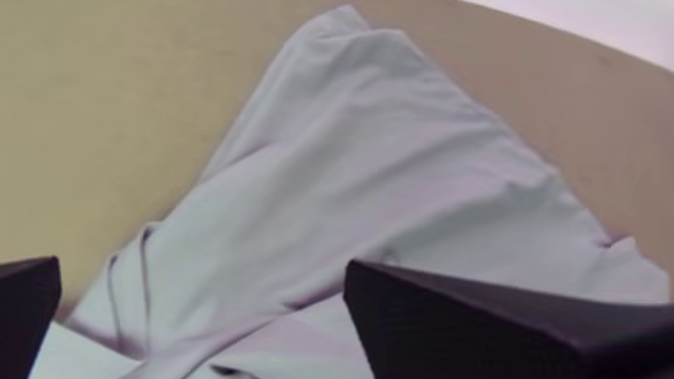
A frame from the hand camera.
> Find the distance between the point at <152, 220> and the camera.
a: 34.4 cm
b: 15.1 cm
c: 52.1 cm
d: 22.8 cm
a
> What's the depth of the point at <532, 70> in this frame?
a: 59.5 cm
b: 126.0 cm
c: 28.1 cm
a
> What's the depth of the point at <174, 65> in this frame?
a: 15.5 cm
b: 25.0 cm
c: 40.5 cm
c
> What depth does the camera see the point at <240, 70> at?
a: 42.8 cm
b: 20.1 cm
a
> the point at <483, 357> further than 10 cm from cam
a: Yes
b: No
b
